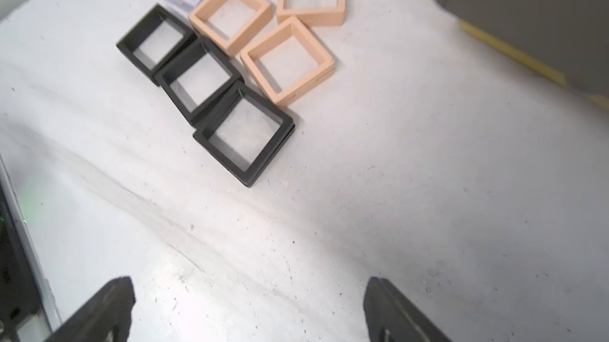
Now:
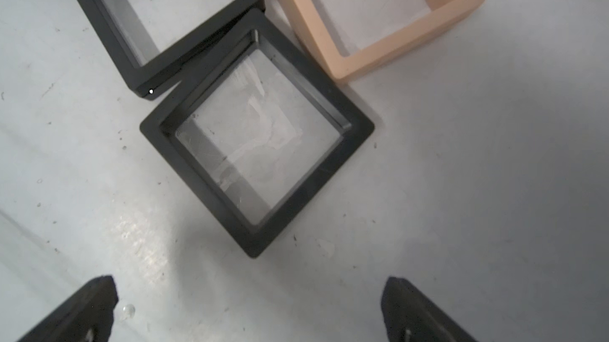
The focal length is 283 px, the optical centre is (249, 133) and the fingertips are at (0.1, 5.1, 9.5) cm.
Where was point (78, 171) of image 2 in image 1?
[164, 165]
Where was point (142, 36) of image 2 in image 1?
[190, 101]
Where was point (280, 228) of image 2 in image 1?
[259, 173]
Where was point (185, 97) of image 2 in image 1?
[210, 121]
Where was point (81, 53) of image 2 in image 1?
[162, 113]
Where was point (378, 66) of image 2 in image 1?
[297, 96]
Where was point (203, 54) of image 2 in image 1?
[217, 103]
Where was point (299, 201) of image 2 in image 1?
[263, 155]
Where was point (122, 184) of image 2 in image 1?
[185, 168]
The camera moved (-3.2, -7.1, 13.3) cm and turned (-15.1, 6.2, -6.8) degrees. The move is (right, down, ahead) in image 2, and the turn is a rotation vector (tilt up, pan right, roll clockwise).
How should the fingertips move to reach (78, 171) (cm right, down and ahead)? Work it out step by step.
Same point in image 1: (164, 165)
Lens distortion: small
Corrected for the turn = (164, 165) rotated by (15.1, -6.2, 6.8) degrees = (129, 77)
Parallax in y = 77 - 171 = -94 px
Pixels from centre = 77 - 133 = -56 px
Depth = (focal length * move down - pixels from centre * move ahead) / parallax = (283 * (-7.1) - (-56) * 13.3) / (-94) = (-2009.3 - (-744.8)) / (-94) = -1264.5 / (-94) = 13.5 cm
Right of the camera = (x - centre x) * depth / focal length = (78 - 249) * 13.5 / 283 = -8.2 cm
Down from the camera = (y - centre y) * depth / focal length = (171 - 133) * 13.5 / 283 = 1.8 cm
Offset = (right, down, depth) - fingertips = (-8.2, 1.8, 13.5) - (0.1, 5.1, 9.5) = (-8.3, -3.3, 4.0) cm
If I closed now, would that point be between the fingertips? no
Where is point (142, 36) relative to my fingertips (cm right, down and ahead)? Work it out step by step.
Same point in image 1: (190, 101)
Lens distortion: small
Corrected for the turn = (190, 101) rotated by (15.1, -6.2, 6.8) degrees = (161, 9)
Parallax in y = 9 - 36 = -27 px
Pixels from centre = 9 - 133 = -124 px
Depth = (focal length * move down - pixels from centre * move ahead) / parallax = (283 * (-7.1) - (-124) * 13.3) / (-27) = (-2009.3 - (-1649.2)) / (-27) = -360.1 / (-27) = 13.3 cm
Right of the camera: about -5.0 cm
Down from the camera: about -4.2 cm
Offset = (right, down, depth) - fingertips = (-5.0, -4.2, 13.3) - (0.1, 5.1, 9.5) = (-5.1, -9.3, 3.8) cm
If I closed now, would that point be between the fingertips? no
